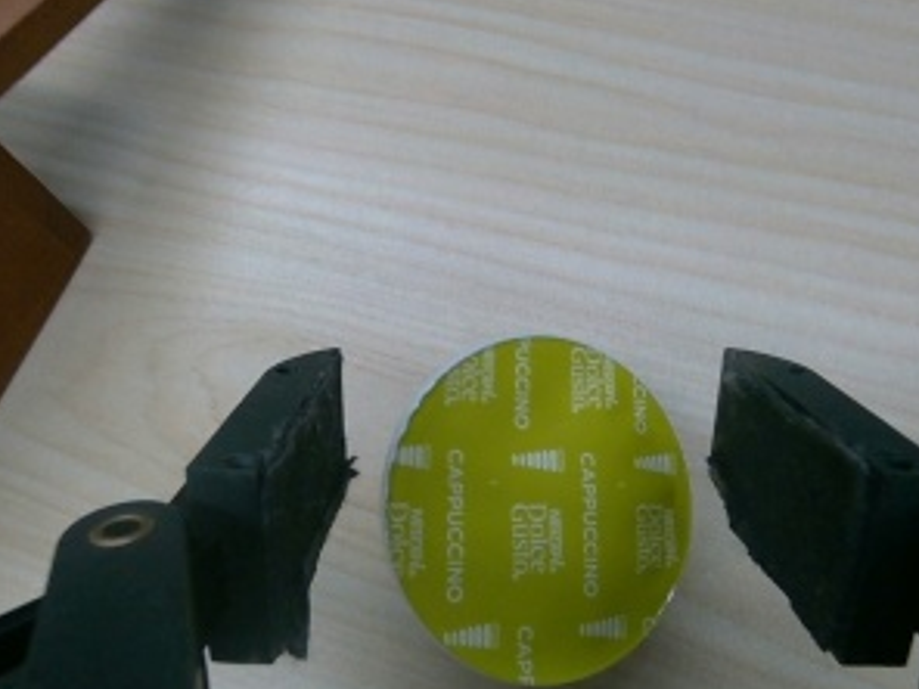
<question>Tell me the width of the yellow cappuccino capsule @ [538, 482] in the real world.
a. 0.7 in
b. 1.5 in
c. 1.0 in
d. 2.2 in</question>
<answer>b</answer>
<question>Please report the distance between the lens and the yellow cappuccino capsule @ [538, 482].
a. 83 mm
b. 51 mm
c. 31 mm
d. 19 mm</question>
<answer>a</answer>
